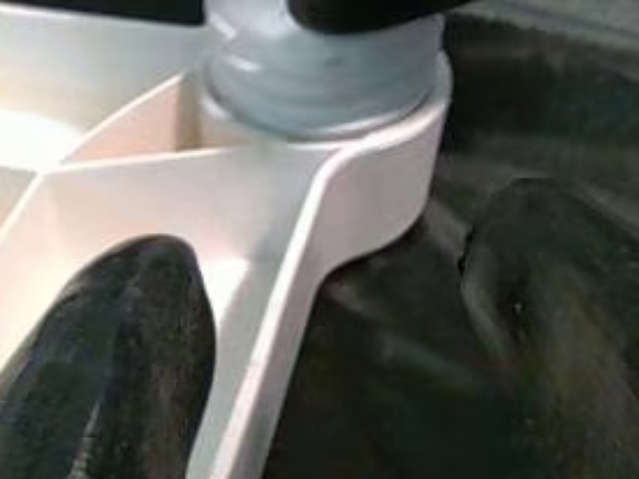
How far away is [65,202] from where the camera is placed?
0.570ft

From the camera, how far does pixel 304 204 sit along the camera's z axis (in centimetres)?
17.8

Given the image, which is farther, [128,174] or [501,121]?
[501,121]

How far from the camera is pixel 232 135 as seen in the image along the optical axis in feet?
0.63

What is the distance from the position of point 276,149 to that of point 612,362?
4.56 inches

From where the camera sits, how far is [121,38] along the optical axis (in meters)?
0.21

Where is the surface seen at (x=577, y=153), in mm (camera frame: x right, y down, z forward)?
(63, -21, 235)

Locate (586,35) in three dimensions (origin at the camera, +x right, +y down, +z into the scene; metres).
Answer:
(0.075, -0.057, 0.265)

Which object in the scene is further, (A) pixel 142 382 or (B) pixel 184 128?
(B) pixel 184 128

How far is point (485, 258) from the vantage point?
10.1cm

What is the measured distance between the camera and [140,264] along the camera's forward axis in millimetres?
88

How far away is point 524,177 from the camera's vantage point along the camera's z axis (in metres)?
0.23

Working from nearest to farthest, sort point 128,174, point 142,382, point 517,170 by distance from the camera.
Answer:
point 142,382, point 128,174, point 517,170

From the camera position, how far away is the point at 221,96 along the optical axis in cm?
19.4

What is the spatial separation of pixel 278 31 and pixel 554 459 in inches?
4.44

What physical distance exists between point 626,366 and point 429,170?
13.4cm

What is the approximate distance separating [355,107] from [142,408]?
0.400ft

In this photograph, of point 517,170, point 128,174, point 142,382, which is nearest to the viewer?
point 142,382

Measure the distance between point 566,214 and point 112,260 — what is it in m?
0.04

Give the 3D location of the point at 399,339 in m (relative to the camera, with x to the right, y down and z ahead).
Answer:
(0.015, 0.019, 0.189)

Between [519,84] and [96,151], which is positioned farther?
[519,84]

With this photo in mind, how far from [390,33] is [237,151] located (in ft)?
0.12

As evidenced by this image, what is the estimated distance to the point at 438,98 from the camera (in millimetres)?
201
